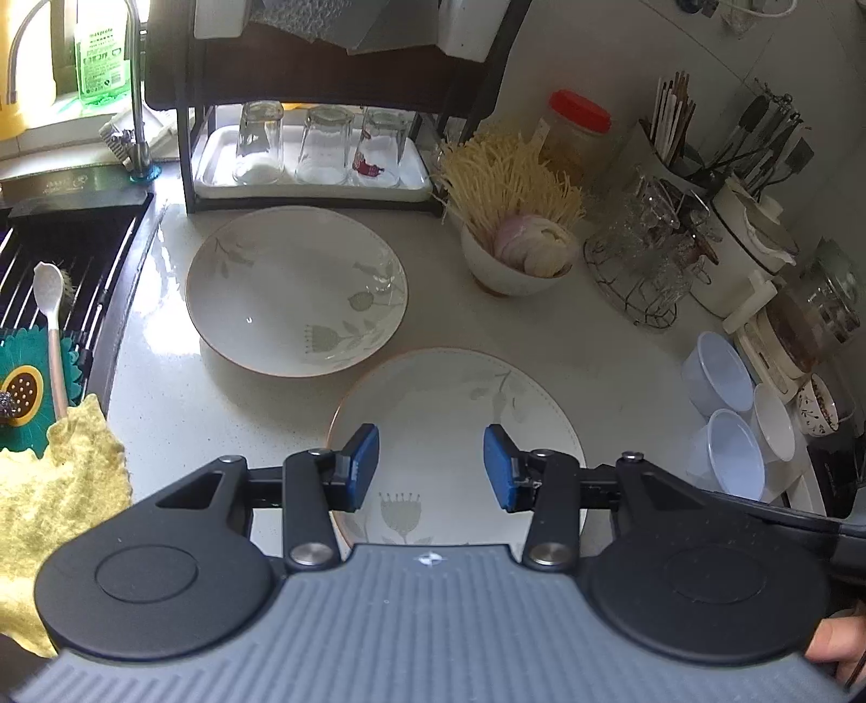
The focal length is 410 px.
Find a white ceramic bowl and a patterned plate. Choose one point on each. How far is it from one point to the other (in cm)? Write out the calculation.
White ceramic bowl: at (497, 279), depth ≈ 36.2 cm
Patterned plate: at (293, 291), depth ≈ 33.9 cm
Difference across the image ≈ 18.0 cm
Depth difference = 36.2 - 33.9 = 2.3 cm
Straight-line distance = sqrt(difference across the image^2 + depth difference^2) = sqrt(18.0^2 + 2.3^2) = 18.1 cm
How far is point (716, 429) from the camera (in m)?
0.362
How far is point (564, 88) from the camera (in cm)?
47.9
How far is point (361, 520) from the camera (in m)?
0.237
